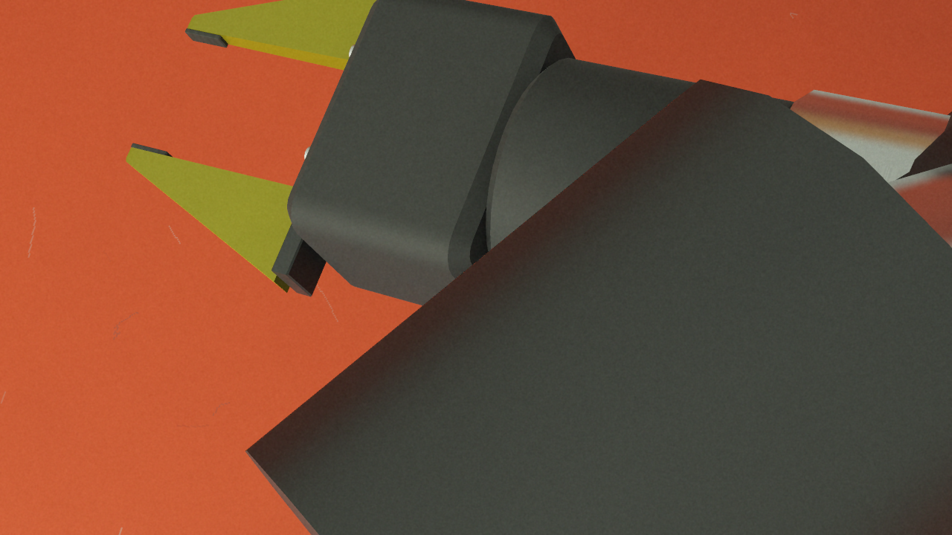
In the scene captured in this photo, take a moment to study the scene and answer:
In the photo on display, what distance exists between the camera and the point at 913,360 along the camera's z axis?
26.5 cm

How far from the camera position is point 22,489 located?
63.7 cm

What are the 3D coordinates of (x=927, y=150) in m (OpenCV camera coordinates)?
(0.109, -0.028, 0.385)

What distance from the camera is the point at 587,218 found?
28.4 cm

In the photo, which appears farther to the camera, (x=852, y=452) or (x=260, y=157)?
(x=260, y=157)

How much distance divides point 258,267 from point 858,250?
0.796 ft

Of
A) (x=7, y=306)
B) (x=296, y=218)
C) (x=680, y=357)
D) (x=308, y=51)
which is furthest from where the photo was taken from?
(x=7, y=306)

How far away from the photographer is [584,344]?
10.41 inches

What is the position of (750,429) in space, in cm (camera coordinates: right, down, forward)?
(4.4, 2.6, 25.7)

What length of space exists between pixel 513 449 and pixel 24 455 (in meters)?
0.430

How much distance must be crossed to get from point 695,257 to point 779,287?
1.5 centimetres

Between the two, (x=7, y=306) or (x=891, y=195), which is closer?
(x=891, y=195)

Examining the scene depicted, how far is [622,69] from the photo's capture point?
0.440 m

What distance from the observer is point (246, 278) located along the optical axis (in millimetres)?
663

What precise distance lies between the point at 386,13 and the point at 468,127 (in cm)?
4.8

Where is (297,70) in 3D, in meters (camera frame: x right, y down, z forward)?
(-0.077, -0.085, 0.691)

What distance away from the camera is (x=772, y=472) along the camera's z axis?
25.8 cm

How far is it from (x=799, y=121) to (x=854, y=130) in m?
0.123

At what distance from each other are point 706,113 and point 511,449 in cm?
7.7

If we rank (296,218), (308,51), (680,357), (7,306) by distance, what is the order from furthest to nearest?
(7,306) > (308,51) > (296,218) > (680,357)

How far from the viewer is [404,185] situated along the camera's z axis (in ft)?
1.433

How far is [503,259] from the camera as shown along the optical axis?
289 mm

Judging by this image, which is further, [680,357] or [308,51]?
[308,51]
